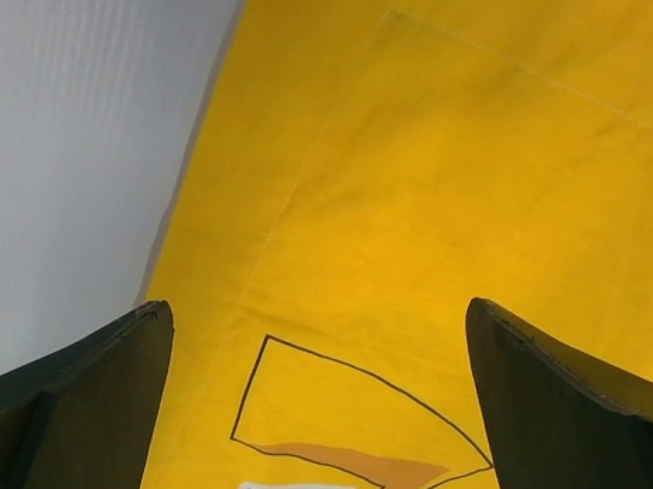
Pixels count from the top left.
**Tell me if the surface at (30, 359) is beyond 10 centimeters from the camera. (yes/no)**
Yes

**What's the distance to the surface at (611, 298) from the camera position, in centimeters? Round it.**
Approximately 26 centimeters

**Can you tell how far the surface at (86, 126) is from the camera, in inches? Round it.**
Approximately 8 inches

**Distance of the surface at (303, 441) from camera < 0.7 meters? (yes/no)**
Yes

